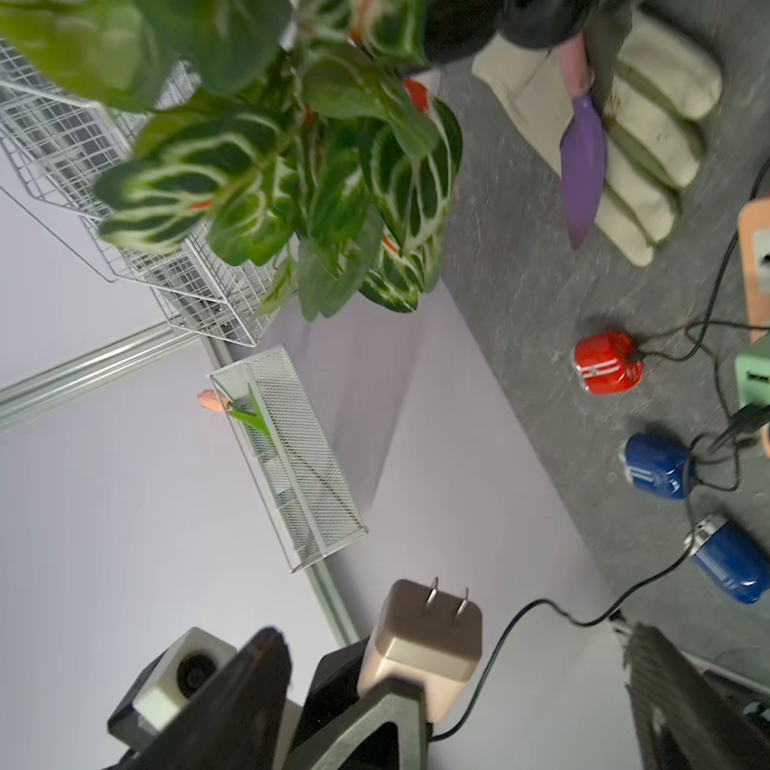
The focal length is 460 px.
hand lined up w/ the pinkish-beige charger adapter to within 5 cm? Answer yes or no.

No

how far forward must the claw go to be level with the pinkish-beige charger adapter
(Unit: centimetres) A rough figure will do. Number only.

6

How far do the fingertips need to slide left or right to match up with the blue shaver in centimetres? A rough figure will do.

right 23

